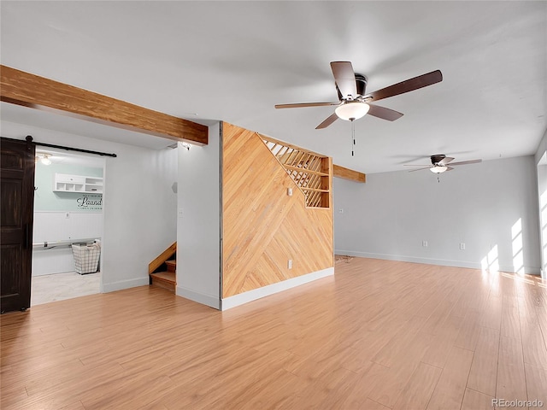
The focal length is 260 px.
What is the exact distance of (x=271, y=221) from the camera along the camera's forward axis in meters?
3.89

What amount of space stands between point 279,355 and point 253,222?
183 centimetres

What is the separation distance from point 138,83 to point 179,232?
215 cm

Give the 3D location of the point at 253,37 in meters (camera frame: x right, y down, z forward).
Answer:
(-0.13, -1.11, 1.72)

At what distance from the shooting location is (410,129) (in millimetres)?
3582

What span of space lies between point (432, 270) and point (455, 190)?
6.46ft

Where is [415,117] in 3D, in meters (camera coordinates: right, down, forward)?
(1.72, -1.06, 3.14)

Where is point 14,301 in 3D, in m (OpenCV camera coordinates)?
(-3.16, 1.18, 3.17)

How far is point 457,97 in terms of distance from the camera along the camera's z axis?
2.62 m

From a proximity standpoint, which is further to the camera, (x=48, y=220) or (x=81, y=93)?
(x=48, y=220)

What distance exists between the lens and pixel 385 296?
3.69m

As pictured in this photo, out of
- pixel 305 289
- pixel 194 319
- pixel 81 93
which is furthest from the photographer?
pixel 305 289

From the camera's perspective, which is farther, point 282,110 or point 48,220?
point 48,220

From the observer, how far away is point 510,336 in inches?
96.8

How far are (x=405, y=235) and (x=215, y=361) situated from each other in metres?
6.03

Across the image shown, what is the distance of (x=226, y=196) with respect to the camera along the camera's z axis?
10.8 ft

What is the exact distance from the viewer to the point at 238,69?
2113 mm

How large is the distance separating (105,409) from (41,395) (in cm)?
52

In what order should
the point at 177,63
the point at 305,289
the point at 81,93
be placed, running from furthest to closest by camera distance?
the point at 305,289
the point at 81,93
the point at 177,63

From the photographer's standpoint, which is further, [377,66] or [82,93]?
[82,93]

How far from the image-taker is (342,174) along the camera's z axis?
6.45 meters

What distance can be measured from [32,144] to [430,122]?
5.16m

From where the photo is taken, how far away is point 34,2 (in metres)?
1.44
